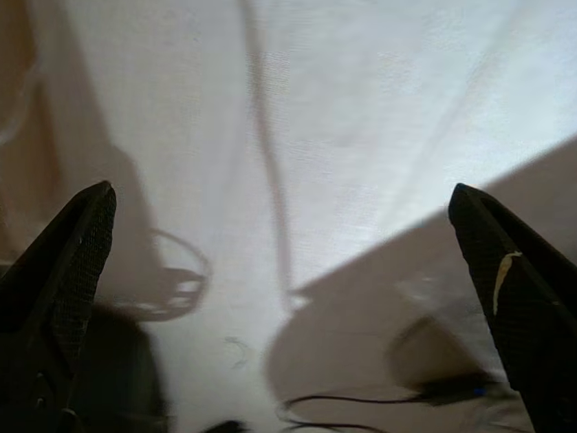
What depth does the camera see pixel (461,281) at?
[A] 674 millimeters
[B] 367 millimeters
A
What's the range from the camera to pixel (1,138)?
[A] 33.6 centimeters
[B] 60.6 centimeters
A
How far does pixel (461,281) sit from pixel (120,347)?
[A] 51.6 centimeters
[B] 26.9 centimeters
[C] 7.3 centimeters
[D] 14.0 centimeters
A
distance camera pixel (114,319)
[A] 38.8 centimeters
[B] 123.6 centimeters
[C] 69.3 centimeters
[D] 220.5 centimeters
C
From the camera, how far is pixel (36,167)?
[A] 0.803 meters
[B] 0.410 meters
B
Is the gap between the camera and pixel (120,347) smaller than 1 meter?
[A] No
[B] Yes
B
